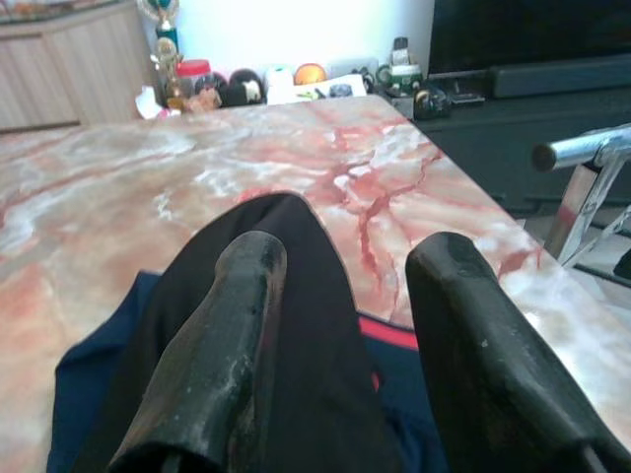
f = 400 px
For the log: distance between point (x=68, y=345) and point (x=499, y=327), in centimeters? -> ~26.8 cm
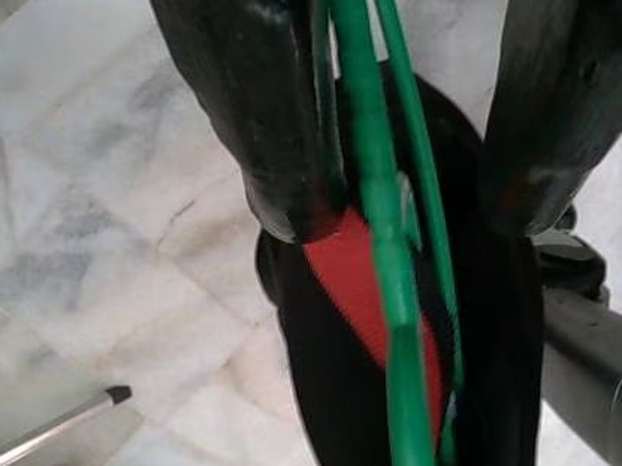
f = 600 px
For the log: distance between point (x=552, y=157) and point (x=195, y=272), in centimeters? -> ~87.5 cm
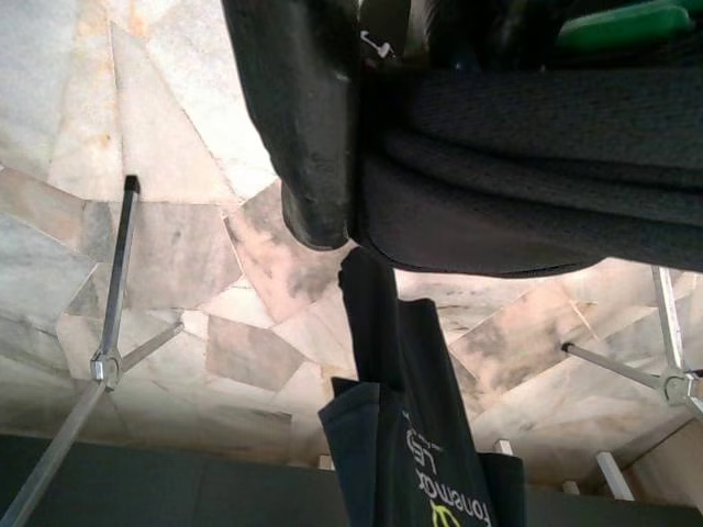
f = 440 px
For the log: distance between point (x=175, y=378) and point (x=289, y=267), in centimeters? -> ~56.3 cm
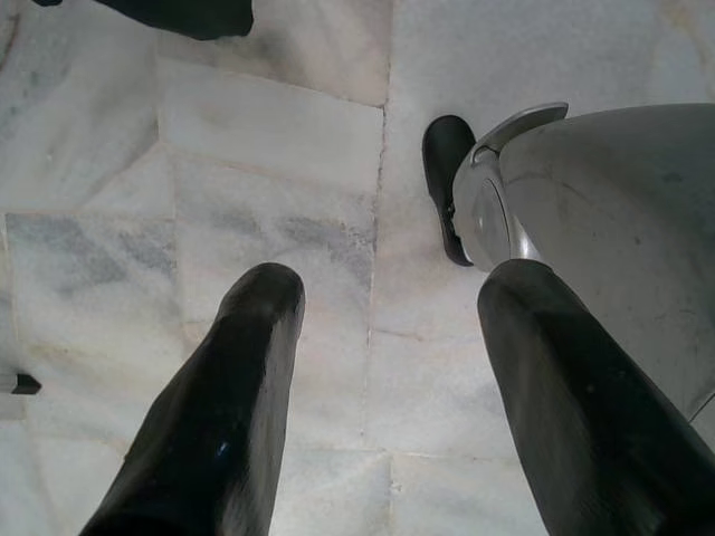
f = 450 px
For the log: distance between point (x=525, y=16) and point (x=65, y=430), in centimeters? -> ~87.2 cm
